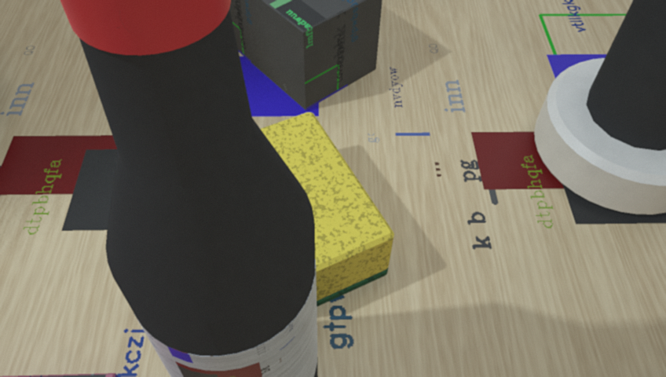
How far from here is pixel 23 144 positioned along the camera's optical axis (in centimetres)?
37.2

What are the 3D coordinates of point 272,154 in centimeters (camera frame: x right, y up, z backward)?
(-1.5, 0.9, -15.1)

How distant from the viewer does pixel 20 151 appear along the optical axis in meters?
0.368

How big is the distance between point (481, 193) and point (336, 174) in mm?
98

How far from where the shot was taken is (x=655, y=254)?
329 millimetres

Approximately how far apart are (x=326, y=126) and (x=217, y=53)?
275mm

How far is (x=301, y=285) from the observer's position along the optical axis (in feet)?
0.560

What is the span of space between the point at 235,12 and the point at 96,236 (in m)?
0.173

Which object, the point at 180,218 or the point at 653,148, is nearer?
the point at 180,218

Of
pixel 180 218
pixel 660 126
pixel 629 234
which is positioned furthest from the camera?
pixel 629 234

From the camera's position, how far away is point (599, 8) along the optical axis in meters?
0.466

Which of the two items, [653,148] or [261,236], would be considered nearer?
[261,236]

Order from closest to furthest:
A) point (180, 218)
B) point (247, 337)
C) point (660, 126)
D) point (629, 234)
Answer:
point (180, 218)
point (247, 337)
point (660, 126)
point (629, 234)

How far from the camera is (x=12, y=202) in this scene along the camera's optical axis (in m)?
0.345

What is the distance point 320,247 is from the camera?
0.282m

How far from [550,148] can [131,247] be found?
27.7 cm

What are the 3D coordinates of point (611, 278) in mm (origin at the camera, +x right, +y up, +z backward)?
(151, -49, -319)

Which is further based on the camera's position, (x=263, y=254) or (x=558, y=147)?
(x=558, y=147)

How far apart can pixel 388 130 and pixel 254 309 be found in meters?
0.245

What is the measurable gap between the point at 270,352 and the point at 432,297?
0.486 feet

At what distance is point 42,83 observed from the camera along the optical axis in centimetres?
40.6

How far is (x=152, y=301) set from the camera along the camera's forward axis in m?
0.152

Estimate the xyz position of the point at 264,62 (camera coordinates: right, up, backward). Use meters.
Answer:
(-0.047, 0.086, -0.403)
